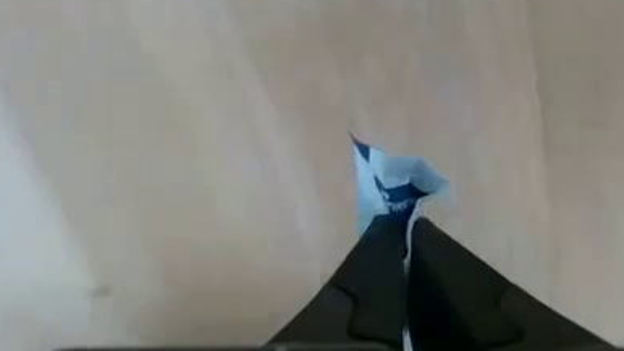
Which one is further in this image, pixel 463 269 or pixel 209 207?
pixel 209 207

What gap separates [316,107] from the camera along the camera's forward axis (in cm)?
13.2

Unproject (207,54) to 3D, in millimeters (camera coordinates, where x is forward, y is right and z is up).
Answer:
(128, -25, 30)

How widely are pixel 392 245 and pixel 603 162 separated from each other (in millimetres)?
77

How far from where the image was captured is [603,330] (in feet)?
0.525

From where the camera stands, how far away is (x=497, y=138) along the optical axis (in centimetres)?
13.1

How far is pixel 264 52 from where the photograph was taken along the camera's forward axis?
4.96 inches

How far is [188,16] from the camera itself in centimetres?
12.4

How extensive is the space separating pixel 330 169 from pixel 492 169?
0.140ft

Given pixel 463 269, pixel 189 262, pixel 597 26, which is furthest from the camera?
pixel 189 262

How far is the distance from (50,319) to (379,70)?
13.7 cm

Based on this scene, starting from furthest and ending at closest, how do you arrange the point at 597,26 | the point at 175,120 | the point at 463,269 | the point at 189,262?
1. the point at 189,262
2. the point at 175,120
3. the point at 597,26
4. the point at 463,269

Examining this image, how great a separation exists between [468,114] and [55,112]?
10.6 cm

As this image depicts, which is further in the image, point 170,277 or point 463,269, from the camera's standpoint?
point 170,277

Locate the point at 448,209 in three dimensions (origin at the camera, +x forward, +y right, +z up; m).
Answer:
(0.143, 0.038, -0.009)

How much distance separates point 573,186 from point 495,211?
2.1 centimetres

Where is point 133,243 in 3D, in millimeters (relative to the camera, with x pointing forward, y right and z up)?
(160, -52, -20)

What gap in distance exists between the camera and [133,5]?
12.3cm

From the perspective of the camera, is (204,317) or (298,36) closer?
(298,36)

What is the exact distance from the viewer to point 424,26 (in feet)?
0.390

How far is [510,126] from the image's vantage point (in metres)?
0.129

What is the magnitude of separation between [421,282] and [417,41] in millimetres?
61

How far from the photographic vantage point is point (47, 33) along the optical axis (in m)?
0.129
